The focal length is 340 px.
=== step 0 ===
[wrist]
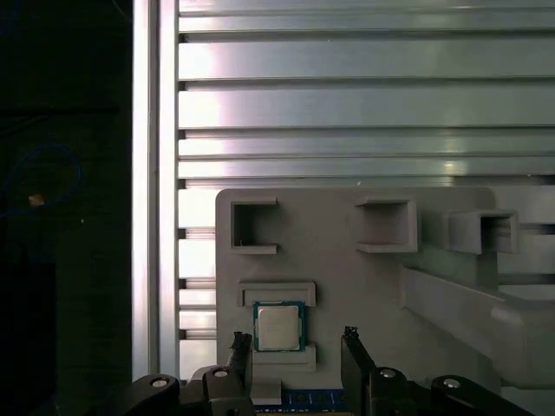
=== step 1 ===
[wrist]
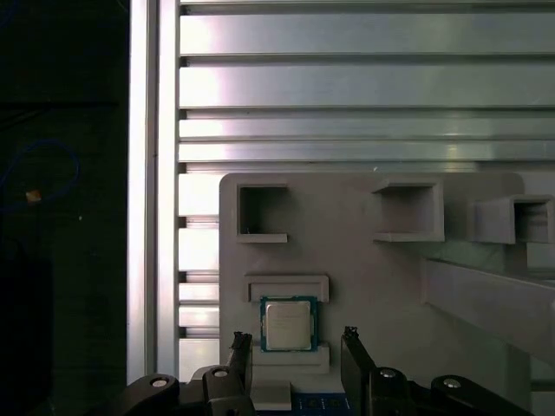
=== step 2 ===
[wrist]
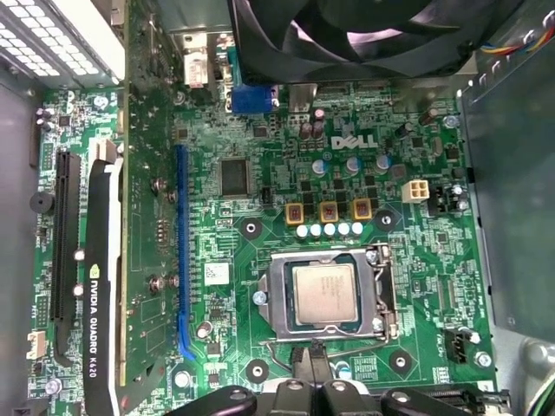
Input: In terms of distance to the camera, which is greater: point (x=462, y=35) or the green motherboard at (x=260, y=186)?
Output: green motherboard at (x=260, y=186)
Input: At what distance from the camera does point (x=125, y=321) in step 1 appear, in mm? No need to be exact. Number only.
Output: 1097
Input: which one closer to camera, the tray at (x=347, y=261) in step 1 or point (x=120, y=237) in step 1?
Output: tray at (x=347, y=261) in step 1
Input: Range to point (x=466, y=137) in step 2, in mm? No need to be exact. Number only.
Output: 208
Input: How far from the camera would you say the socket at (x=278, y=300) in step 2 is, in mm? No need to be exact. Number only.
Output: 181
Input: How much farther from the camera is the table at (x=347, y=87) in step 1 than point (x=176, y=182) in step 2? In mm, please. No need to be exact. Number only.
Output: 76
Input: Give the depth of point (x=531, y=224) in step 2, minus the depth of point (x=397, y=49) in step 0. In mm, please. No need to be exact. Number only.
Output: -115
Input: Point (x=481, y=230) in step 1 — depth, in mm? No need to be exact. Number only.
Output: 229
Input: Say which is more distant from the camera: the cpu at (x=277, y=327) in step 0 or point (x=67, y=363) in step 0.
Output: point (x=67, y=363) in step 0
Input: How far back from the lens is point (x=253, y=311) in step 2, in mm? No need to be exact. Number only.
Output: 183
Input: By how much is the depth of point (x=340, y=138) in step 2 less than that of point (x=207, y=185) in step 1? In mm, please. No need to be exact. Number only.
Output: 53
